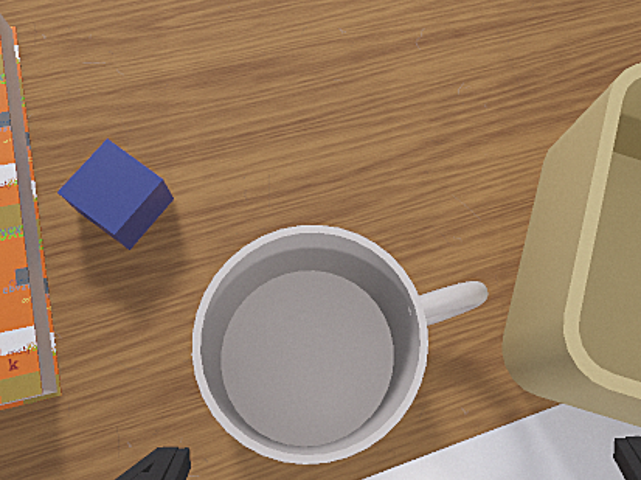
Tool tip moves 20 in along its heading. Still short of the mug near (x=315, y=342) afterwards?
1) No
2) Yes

1)

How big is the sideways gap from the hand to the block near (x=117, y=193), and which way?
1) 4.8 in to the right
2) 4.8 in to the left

2)

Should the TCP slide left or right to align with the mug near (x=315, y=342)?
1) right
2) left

2)

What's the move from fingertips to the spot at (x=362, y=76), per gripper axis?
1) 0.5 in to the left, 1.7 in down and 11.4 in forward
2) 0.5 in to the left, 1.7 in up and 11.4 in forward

2)

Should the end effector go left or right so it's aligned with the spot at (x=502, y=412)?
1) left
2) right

2)

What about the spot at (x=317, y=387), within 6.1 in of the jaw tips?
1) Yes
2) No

2)

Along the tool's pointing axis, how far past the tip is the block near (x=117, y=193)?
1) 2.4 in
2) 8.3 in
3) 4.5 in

2)

